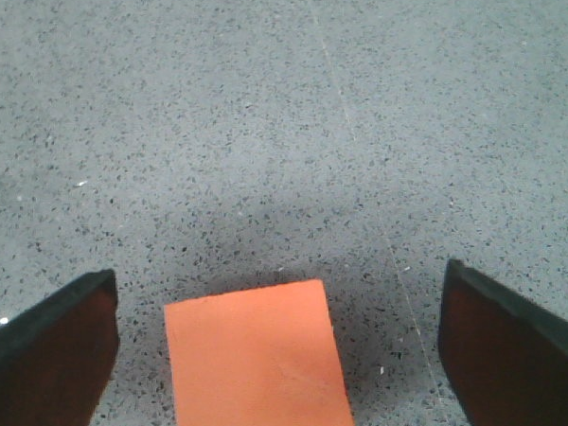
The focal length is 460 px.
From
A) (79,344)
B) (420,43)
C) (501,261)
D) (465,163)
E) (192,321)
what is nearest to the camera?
(79,344)

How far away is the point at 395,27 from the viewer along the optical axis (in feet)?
1.04

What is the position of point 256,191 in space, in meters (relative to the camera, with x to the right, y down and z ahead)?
(-0.015, -0.012, 0.255)

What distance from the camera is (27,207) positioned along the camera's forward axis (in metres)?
0.23

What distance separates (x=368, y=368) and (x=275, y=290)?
83 mm

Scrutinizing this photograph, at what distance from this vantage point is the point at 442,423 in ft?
0.73

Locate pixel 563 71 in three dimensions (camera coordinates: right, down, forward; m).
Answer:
(0.195, -0.099, 0.325)

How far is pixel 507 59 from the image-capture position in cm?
32.2

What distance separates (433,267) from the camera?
9.95 inches

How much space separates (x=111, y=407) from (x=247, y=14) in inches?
9.55

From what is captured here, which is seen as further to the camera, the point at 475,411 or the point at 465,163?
the point at 465,163

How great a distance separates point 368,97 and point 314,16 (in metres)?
0.07

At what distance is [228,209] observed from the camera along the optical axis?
0.25 m

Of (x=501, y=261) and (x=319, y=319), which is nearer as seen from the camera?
(x=319, y=319)

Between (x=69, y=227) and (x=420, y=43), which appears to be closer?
(x=69, y=227)

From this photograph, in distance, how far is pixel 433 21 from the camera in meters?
0.33

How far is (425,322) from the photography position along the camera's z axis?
241mm

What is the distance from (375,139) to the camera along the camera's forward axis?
0.918 ft

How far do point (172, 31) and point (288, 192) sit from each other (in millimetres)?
130

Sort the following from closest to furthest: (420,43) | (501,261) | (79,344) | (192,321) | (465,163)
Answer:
(79,344) < (192,321) < (501,261) < (465,163) < (420,43)

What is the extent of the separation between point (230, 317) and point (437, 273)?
5.20 inches

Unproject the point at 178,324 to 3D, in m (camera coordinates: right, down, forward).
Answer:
(-0.037, 0.039, 0.164)

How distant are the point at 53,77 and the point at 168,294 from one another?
0.14 m
